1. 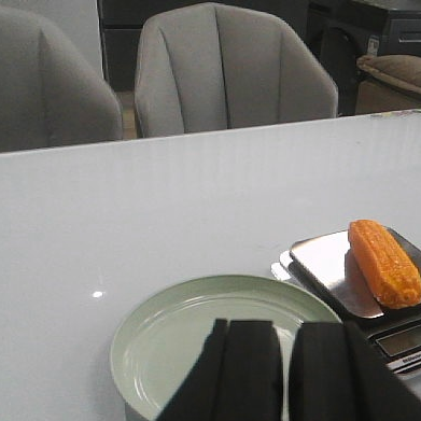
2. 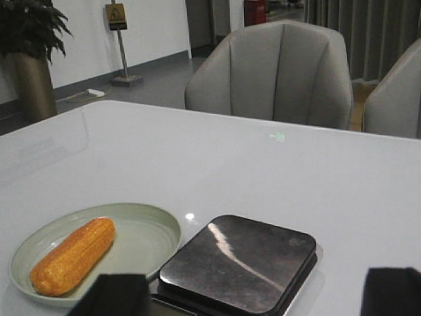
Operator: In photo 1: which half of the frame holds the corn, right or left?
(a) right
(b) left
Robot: a
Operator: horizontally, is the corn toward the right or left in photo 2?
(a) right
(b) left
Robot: b
